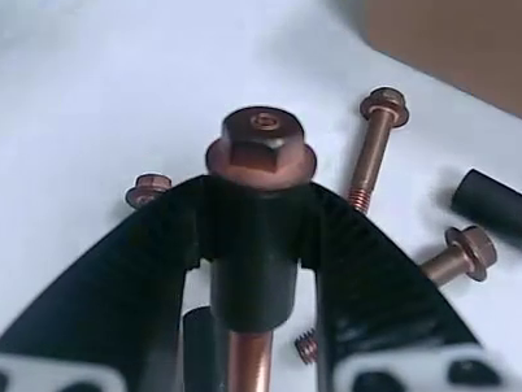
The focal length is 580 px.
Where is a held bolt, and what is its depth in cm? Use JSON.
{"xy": [260, 146], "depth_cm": 11.0}
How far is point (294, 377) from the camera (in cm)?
19.0
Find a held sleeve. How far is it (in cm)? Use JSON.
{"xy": [252, 262], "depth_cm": 11.8}
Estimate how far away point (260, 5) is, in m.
0.309
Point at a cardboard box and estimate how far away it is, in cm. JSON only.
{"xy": [473, 22], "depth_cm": 22.7}
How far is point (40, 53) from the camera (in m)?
0.300
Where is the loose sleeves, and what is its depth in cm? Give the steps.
Location: (505, 210)
Opposite edges: (492, 232), (515, 191)
Span in pixels = √((515 − 492)² + (232 − 191)²) = 47 px
Real span ≈ 1.6 cm
Distance = focal length × real span ÷ span in pixels = 580 × 1.6 ÷ 47 = 19.7 cm
